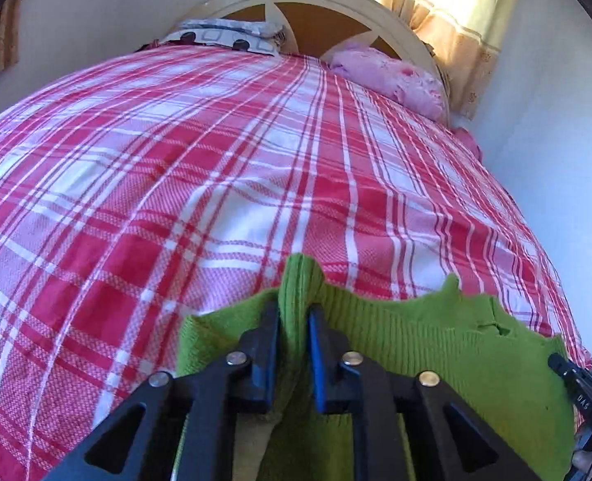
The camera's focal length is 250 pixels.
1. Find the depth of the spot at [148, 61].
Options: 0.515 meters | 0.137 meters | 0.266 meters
0.515 meters
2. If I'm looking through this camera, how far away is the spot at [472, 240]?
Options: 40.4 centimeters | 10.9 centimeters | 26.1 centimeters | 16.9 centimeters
26.1 centimeters
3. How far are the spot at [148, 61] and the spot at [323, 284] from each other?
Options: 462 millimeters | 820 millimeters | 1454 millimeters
820 millimeters
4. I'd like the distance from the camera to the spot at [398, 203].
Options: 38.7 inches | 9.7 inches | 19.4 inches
9.7 inches
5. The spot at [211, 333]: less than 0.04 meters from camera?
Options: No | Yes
No
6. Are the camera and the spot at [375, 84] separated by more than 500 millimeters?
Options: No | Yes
Yes
